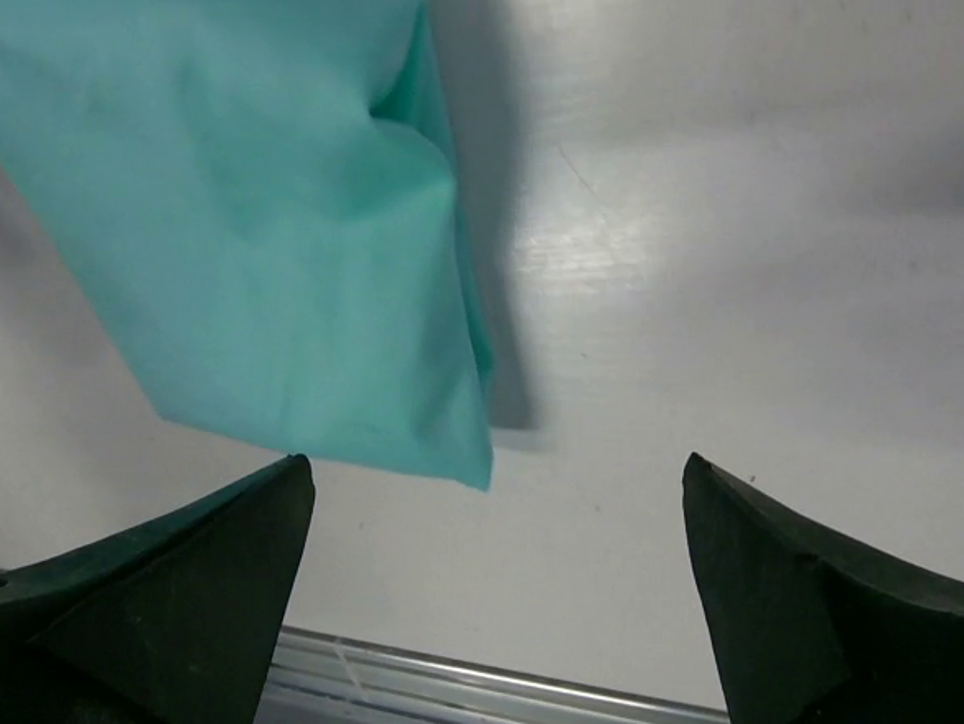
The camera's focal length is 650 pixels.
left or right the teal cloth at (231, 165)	left
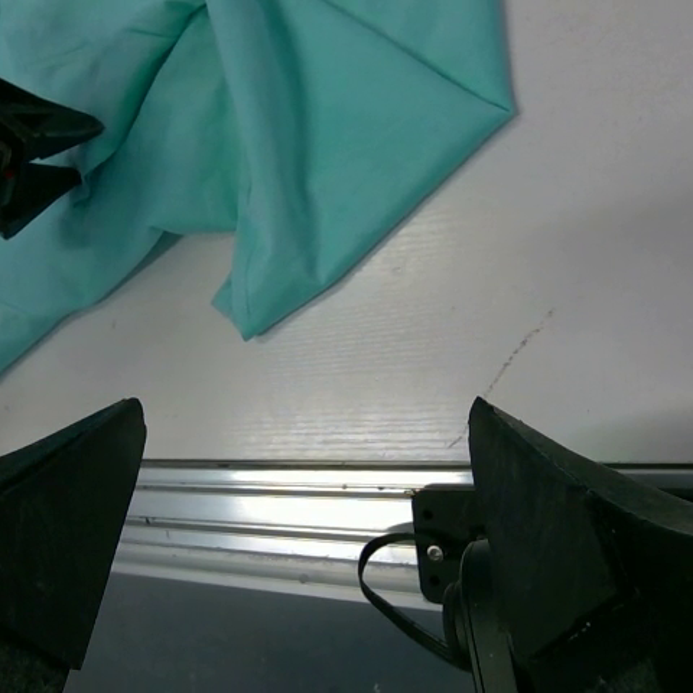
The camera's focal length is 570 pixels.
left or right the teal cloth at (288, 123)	left
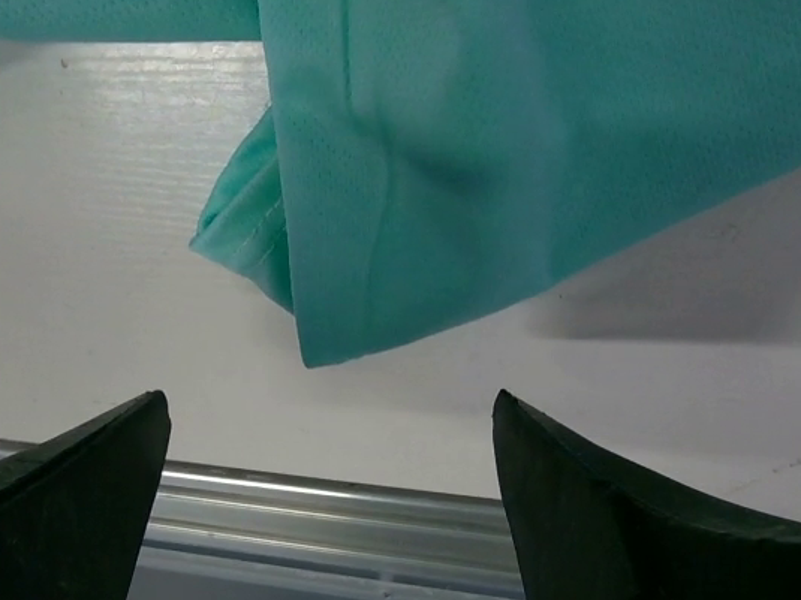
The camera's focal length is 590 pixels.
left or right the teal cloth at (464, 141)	right
